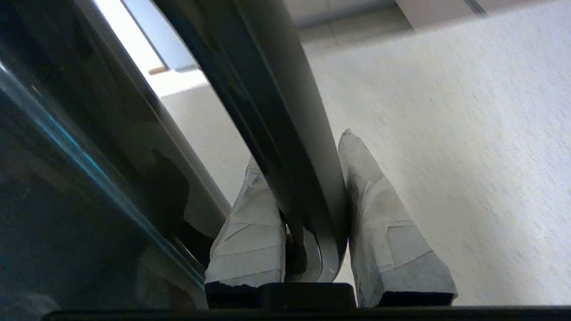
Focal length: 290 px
- The point at column 443, row 207 and the point at column 512, row 96: which of them is farther from the lens?
- The point at column 512, row 96.
- The point at column 518, row 112 and the point at column 534, row 271: which of them is farther from the lens?
- The point at column 518, row 112.
- Can you tell how far the point at column 508, row 86 is from the camera?
- About 0.295 metres.
- What's the z-distance of the point at column 498, row 134 from the camera?
- About 0.270 metres.
